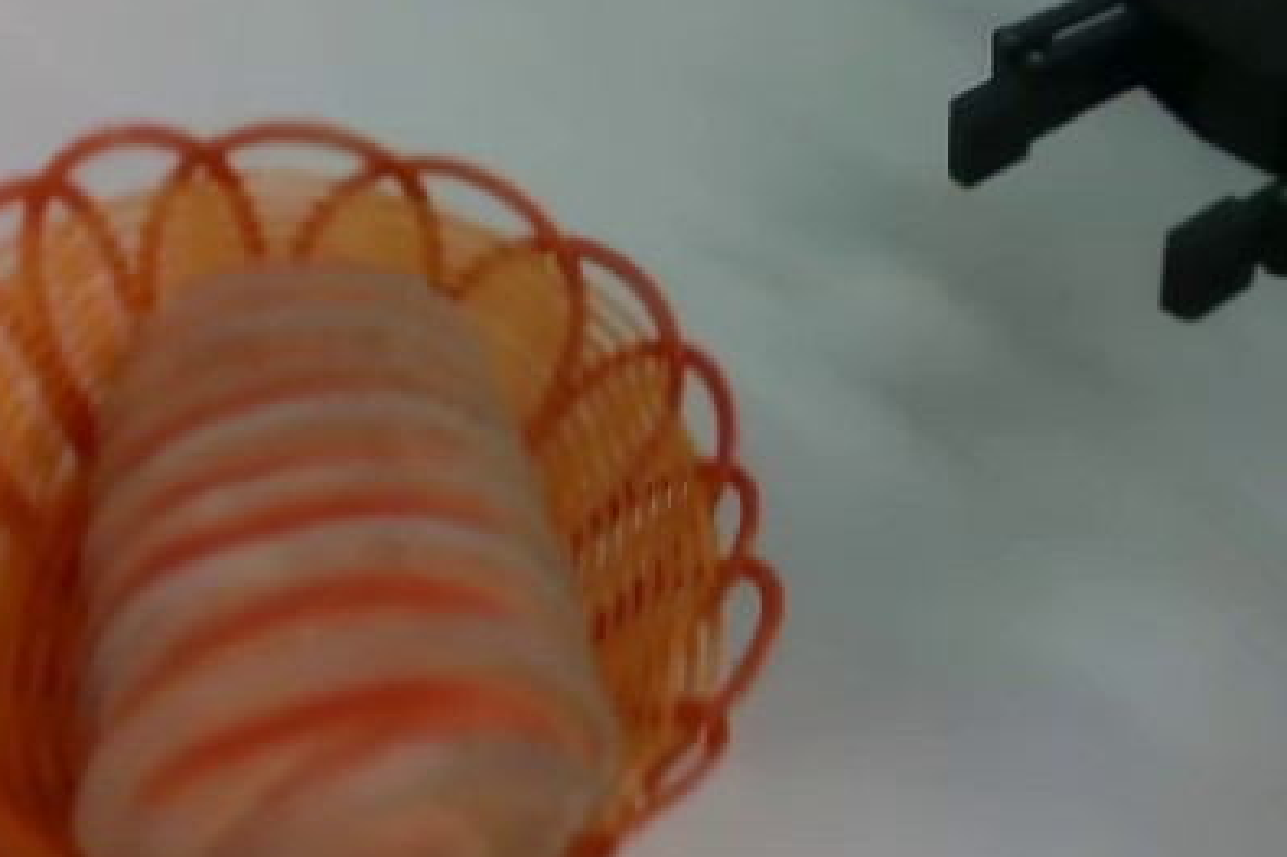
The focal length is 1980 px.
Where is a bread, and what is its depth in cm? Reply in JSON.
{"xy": [353, 711], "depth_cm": 22.2}
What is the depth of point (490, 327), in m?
0.367
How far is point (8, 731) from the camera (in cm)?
27.3
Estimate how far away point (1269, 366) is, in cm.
54.4
